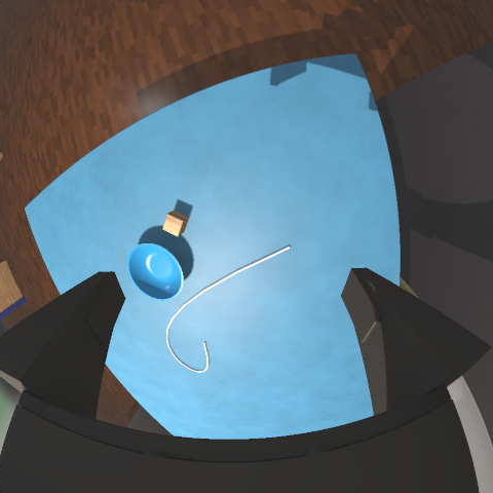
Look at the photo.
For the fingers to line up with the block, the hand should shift 2.7 inches to the left.
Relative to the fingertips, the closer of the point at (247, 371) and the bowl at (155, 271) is the bowl.
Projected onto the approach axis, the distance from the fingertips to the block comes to 6.9 inches.
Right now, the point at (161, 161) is 9.3 inches from the gripper tips.
